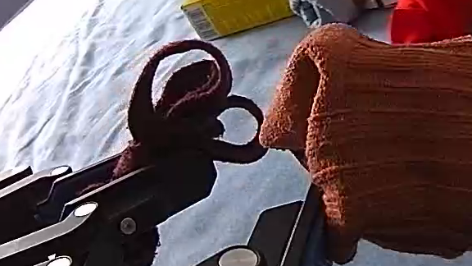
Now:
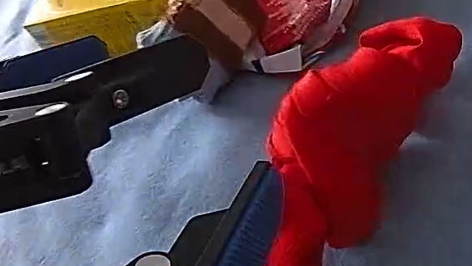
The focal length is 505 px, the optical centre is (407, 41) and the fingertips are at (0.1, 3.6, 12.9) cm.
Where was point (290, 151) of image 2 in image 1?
out of view
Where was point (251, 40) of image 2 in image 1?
out of view
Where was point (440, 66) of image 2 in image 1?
out of view
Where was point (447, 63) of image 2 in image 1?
out of view
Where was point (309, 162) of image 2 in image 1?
[426, 3]
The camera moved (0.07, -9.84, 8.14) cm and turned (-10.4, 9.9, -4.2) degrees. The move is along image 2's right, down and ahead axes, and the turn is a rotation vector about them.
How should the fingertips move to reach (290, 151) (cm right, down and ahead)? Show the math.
Match in image 1: out of view, so can't triangulate
Depth ≈ 15.1 cm
Right of the camera ≈ -3.6 cm
Down from the camera ≈ 3.4 cm
Offset = (right, down, depth) − fingertips = (-3.6, 3.4, 15.1) − (0.1, 3.6, 12.9) = (-3.7, -0.2, 2.2) cm
Is that point where the fingertips would close? no
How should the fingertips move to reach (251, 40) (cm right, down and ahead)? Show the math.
Match in image 1: out of view, so can't triangulate
Depth ≈ 23.2 cm
Right of the camera ≈ -7.4 cm
Down from the camera ≈ -0.1 cm
Offset = (right, down, depth) − fingertips = (-7.4, -0.1, 23.2) − (0.1, 3.6, 12.9) = (-7.5, -3.7, 10.3) cm
Is that point where the fingertips would close? no
